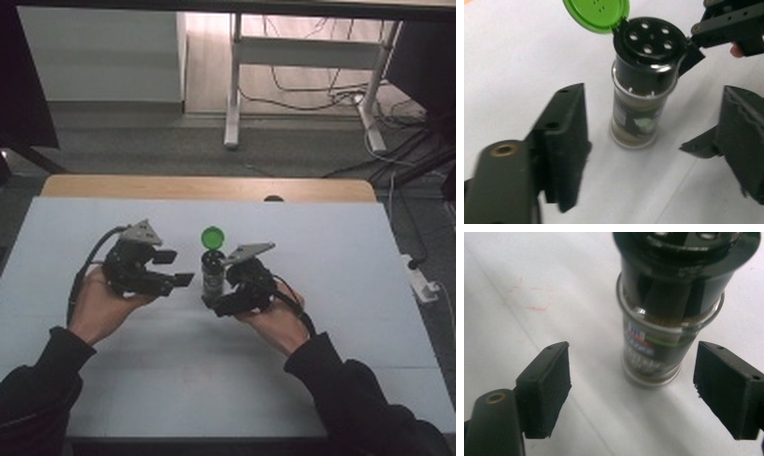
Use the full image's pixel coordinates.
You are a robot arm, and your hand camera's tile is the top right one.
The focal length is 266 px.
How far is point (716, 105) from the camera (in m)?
0.258
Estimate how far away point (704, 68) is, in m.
0.279
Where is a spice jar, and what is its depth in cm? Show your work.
Position in the image: (643, 88)
Opposite edges: (613, 81), (675, 85)
Apparent span = √((675 − 613)² + (85 − 81)²) = 62 px
Actual span ≈ 3.8 cm
Depth = focal length × actual span / apparent span = 266 × 3.8 / 62 = 16.3 cm
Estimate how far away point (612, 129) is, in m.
0.223
